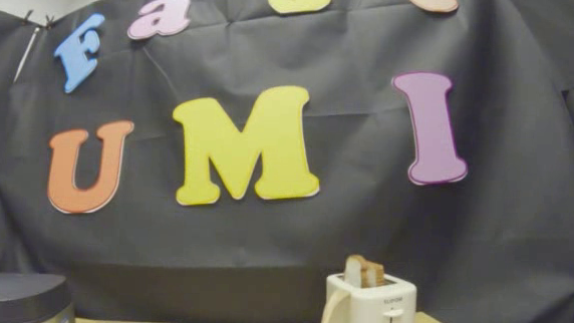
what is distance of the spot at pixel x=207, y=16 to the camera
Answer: 0.952 meters
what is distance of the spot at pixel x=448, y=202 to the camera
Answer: 0.712 meters
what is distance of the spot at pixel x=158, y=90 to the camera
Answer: 0.895 meters
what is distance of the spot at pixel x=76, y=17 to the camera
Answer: 1.086 meters
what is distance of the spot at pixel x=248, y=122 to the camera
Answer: 0.813 meters
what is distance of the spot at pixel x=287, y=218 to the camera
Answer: 0.737 meters
